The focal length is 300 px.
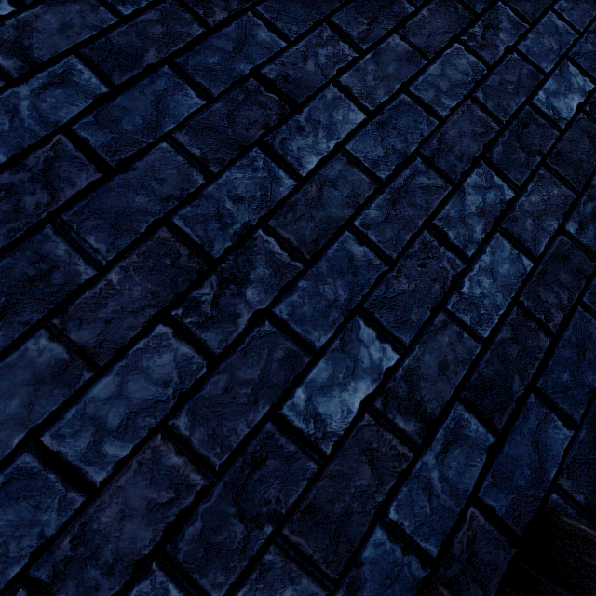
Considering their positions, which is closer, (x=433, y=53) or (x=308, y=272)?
(x=308, y=272)

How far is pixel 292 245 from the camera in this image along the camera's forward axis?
34.1 inches

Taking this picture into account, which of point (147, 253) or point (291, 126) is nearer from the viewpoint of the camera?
point (147, 253)

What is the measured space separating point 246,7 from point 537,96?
116cm

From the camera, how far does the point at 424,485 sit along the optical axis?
0.79 metres

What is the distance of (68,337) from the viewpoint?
2.34ft

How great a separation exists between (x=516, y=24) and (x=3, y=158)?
1928 millimetres

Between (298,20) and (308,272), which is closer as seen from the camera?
(308,272)

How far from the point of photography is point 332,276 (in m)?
0.87

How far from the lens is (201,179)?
859 millimetres

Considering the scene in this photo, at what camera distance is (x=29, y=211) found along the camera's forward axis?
757 millimetres

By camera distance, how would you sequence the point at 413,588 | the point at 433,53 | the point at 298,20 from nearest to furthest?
1. the point at 413,588
2. the point at 298,20
3. the point at 433,53

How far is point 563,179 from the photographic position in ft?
3.67

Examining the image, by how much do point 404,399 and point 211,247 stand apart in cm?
68

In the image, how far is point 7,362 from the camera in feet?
2.23

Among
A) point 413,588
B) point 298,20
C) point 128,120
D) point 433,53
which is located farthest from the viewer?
point 433,53

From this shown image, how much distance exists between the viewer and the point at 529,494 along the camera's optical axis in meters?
0.83

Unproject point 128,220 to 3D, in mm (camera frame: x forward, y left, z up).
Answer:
(797, 455, 208)

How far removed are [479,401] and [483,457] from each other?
0.49 feet

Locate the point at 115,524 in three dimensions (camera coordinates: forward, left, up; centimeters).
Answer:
(65, 40, -50)

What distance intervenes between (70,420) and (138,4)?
124 centimetres

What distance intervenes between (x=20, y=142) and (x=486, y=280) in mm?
1399

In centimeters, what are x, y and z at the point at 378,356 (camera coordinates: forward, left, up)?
(84, -23, -16)
